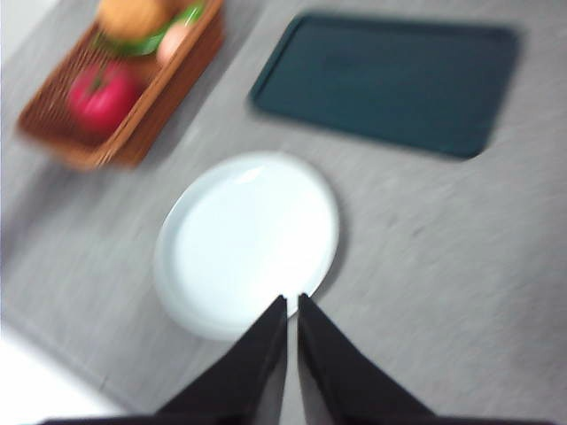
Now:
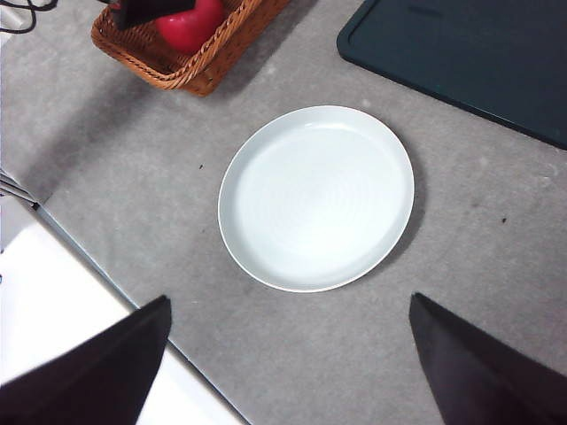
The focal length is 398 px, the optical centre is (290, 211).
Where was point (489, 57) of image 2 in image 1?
[382, 90]
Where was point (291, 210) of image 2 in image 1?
[229, 256]
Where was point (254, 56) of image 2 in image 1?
[179, 120]
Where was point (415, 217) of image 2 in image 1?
[342, 242]
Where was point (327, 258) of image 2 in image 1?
[268, 297]
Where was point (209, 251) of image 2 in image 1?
[155, 313]
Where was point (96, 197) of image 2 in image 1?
[38, 279]
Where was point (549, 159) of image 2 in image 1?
[448, 169]
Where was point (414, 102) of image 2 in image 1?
[326, 139]
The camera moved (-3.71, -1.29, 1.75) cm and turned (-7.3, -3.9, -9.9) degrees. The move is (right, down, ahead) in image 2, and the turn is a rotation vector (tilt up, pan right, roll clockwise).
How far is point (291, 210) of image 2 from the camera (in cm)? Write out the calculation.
Same point in image 1: (229, 256)
Lens distortion: small
Corrected for the turn = (229, 256) rotated by (7.3, 3.9, 9.9) degrees = (254, 196)
Disparity in x = 254 - 291 = -37 px
Pixels from centre = 254 - 290 = -36 px
Depth = (focal length * move right - pixels from centre * move ahead) / disparity = (398 * (-3.71) - (-36) * 1.75) / (-37) = (-1476.58 - (-63)) / (-37) = -1413.58 / (-37) = 38.2 cm
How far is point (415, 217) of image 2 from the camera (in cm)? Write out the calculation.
Same point in image 1: (342, 242)
Lens distortion: small
Corrected for the turn = (342, 242) rotated by (7.3, 3.9, 9.9) degrees = (368, 202)
Disparity in x = 368 - 415 = -47 px
Pixels from centre = 368 - 290 = 78 px
Depth = (focal length * move right - pixels from centre * move ahead) / disparity = (398 * (-3.71) - 78 * 1.75) / (-47) = (-1476.58 - 136.5) / (-47) = -1613.08 / (-47) = 34.3 cm
